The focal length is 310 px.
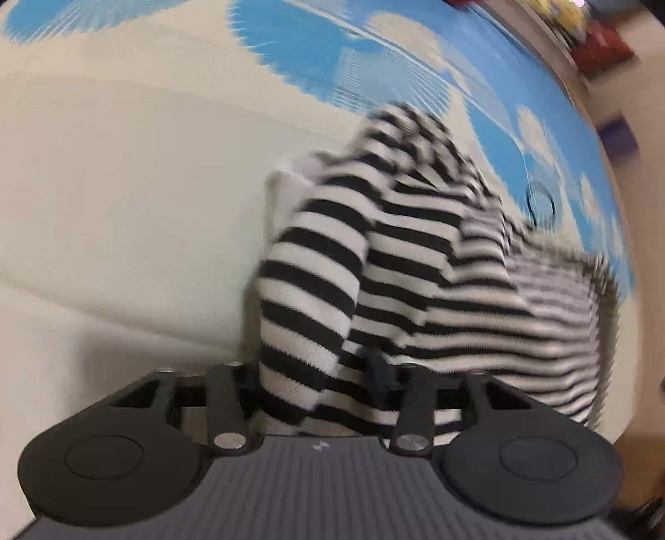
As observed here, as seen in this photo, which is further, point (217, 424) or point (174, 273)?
point (174, 273)

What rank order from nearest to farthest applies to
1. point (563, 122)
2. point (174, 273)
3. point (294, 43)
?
1. point (174, 273)
2. point (294, 43)
3. point (563, 122)

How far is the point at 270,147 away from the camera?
0.175 m

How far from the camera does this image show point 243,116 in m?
0.171

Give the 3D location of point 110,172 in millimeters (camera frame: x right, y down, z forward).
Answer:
(-116, -55, 128)

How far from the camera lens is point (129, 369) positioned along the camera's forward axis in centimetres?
11.8

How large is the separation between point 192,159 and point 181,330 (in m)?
0.093

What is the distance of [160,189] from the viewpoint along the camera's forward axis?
0.140 m

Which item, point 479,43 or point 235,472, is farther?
point 479,43

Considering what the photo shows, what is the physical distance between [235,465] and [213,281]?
0.108 meters

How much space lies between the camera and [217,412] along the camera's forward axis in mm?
69

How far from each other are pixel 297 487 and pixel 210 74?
225mm

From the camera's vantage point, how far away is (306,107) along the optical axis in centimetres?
19.5

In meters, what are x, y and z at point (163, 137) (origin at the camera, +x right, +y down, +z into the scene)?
(-0.093, -0.079, 0.145)

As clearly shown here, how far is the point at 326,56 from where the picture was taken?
220 mm

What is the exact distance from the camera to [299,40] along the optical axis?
211 millimetres

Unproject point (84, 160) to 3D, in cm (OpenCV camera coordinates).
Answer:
(-13.3, -6.4, 12.1)

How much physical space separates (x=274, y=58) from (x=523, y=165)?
36.3 cm

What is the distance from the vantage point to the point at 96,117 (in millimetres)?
126

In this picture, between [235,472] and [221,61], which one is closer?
[235,472]

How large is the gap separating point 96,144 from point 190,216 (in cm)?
7.7

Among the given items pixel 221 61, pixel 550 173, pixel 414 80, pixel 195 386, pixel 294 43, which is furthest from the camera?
pixel 550 173

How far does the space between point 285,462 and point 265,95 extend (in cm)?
20.9
